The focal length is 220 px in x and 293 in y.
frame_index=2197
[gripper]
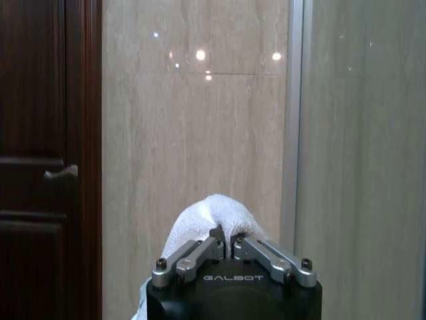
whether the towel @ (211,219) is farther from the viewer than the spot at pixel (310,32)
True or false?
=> false
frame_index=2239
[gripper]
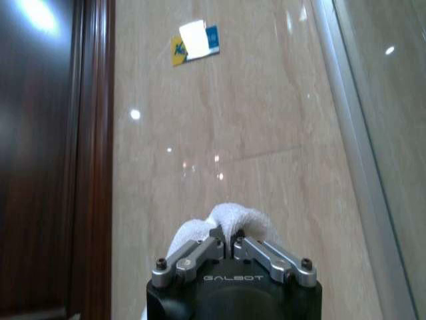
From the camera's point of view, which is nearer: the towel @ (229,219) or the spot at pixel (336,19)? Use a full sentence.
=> Weighing the towel @ (229,219) against the spot at pixel (336,19) for camera distance, the nearer is the towel @ (229,219).
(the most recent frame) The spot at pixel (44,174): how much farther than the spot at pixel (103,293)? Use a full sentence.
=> From the camera, the spot at pixel (44,174) is more distant than the spot at pixel (103,293) by 213 mm.
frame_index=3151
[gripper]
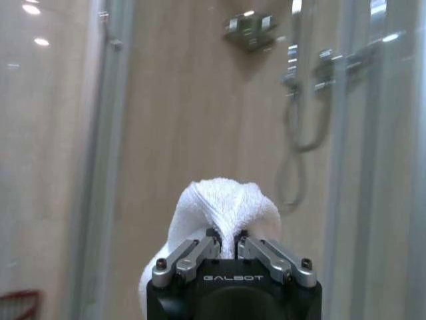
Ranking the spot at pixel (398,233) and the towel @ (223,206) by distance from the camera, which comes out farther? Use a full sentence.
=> Given the spot at pixel (398,233) and the towel @ (223,206), the farther one from the lens is the spot at pixel (398,233).
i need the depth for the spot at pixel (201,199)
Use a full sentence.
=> From where the picture was taken, the spot at pixel (201,199) is about 238 mm away.
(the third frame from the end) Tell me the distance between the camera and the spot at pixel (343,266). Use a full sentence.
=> The spot at pixel (343,266) is at a depth of 534 mm.
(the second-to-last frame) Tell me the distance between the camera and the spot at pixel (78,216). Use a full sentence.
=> The camera sees the spot at pixel (78,216) at a depth of 578 mm.
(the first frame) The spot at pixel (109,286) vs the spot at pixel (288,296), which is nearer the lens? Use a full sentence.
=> In the comparison between the spot at pixel (109,286) and the spot at pixel (288,296), the closer to the camera is the spot at pixel (288,296).
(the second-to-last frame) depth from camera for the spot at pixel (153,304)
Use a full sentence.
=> The distance from the camera to the spot at pixel (153,304) comes out to 118 mm.
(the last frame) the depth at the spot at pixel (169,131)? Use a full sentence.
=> As far as I can tell, the spot at pixel (169,131) is 1041 mm from the camera.
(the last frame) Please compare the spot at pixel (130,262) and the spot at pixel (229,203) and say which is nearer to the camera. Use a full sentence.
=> Looking at the spot at pixel (130,262) and the spot at pixel (229,203), the camera sits closer to the spot at pixel (229,203).
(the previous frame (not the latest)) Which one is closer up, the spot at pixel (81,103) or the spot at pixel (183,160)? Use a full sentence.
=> In the comparison between the spot at pixel (81,103) and the spot at pixel (183,160), the closer to the camera is the spot at pixel (183,160).
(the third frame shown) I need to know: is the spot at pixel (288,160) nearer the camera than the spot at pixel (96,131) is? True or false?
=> false
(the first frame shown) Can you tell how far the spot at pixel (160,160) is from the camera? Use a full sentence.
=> In camera coordinates, the spot at pixel (160,160) has a depth of 573 mm.
